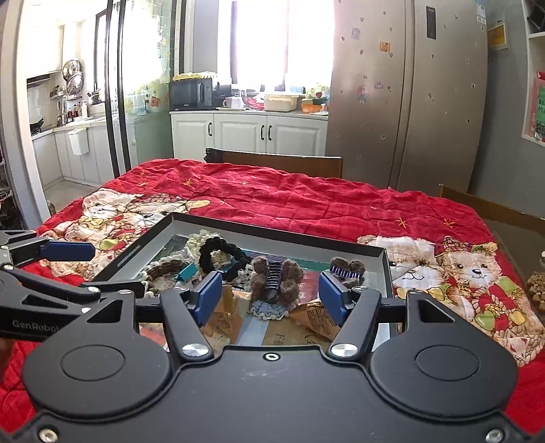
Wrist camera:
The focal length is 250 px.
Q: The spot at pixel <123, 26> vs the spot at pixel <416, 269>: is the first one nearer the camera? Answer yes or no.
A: no
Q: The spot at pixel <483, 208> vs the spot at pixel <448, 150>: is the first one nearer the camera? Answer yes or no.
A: yes
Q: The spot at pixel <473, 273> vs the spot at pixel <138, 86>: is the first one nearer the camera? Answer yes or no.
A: yes
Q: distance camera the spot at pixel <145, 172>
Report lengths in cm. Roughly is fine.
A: Depth: 63 centimetres.
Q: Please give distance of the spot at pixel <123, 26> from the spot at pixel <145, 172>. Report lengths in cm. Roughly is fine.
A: Close to 158 centimetres.
